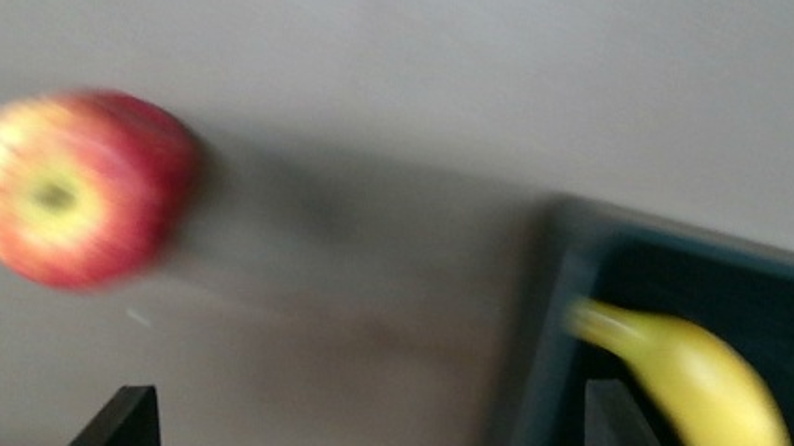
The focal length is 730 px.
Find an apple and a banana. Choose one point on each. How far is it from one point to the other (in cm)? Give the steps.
Apple: at (71, 191), depth ≈ 23.2 cm
Banana: at (697, 387), depth ≈ 27.4 cm
Gap across the image ≈ 23.1 cm
Depth gap = 27.4 - 23.2 = 4.2 cm
Straight-line distance = √(gap across the image² + depth gap²) = √(23.1² + 4.2²) = 23.5 cm
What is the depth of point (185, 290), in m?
0.300
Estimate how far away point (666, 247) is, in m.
0.303
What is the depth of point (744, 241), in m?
0.305
